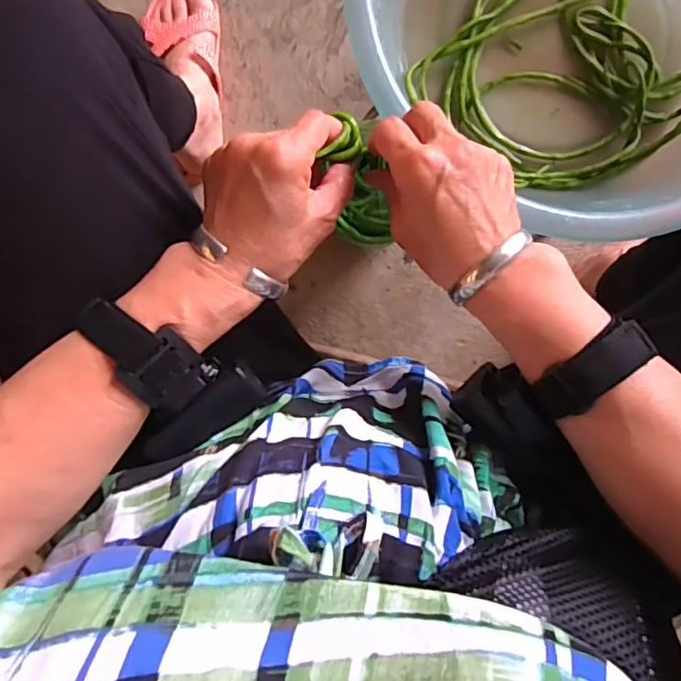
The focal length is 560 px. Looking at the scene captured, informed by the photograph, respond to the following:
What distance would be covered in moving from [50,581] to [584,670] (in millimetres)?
216

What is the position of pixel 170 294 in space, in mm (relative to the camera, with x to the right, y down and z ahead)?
(-89, -27, 305)

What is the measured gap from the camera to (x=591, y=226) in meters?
0.363

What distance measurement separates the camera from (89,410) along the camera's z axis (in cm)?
29.0

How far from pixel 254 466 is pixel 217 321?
7.8 cm

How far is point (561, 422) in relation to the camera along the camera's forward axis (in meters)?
0.304

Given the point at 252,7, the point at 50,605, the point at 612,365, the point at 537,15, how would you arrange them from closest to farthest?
the point at 50,605 < the point at 612,365 < the point at 537,15 < the point at 252,7

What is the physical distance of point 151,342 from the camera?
29.4 centimetres

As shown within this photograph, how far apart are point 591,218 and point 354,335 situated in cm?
39.5

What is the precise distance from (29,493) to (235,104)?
1.779 feet

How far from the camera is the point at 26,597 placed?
25.1 centimetres

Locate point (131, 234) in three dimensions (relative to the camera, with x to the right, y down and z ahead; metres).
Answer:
(-0.119, -0.064, 0.328)

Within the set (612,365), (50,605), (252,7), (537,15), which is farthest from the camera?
(252,7)

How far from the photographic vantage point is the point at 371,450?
31.5cm

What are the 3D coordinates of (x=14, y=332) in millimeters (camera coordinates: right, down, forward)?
(-178, -8, 327)

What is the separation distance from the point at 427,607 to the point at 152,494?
0.506 ft

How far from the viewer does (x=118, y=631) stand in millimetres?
231

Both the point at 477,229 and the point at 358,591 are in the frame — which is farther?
the point at 477,229

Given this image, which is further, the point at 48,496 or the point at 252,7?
the point at 252,7

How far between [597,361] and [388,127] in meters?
0.170

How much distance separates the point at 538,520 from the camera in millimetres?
336

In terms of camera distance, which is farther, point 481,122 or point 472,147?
point 481,122

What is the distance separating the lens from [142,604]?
0.239 m
